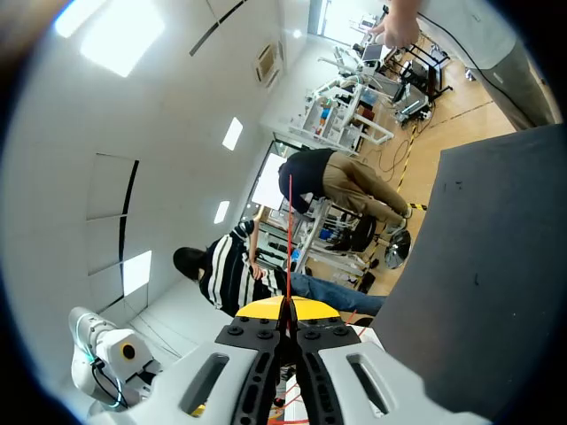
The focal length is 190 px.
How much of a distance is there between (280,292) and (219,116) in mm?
2720

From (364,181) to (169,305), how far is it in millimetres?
3589

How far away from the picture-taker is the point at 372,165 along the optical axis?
9.160ft

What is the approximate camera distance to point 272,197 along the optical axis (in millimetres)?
2173

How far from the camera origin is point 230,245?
1.024 m

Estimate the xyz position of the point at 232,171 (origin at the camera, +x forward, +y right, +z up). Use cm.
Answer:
(404.7, -127.1, 103.6)

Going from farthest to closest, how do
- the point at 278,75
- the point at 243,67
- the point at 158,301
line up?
the point at 278,75 > the point at 158,301 > the point at 243,67

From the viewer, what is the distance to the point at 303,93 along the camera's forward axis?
3.860 meters

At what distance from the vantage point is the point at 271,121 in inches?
163.90

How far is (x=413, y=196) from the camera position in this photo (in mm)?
1477

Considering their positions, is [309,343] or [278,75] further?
[278,75]

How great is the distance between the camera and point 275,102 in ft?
13.104

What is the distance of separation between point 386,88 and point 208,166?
9.864 feet

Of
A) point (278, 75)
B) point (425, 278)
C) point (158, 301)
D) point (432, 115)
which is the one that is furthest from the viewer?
point (278, 75)

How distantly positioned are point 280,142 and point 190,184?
3446 mm

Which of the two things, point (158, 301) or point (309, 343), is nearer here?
point (309, 343)

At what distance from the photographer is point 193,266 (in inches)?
38.51

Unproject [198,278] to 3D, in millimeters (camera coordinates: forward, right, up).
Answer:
(996, -541, -374)

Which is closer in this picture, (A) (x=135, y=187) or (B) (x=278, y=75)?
(A) (x=135, y=187)

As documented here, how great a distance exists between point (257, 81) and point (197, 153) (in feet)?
6.284

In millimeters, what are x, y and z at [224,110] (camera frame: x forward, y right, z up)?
(2526, -1023, 1711)

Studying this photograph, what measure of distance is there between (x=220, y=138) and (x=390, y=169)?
8.920 ft

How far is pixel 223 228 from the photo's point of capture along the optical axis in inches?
199.37
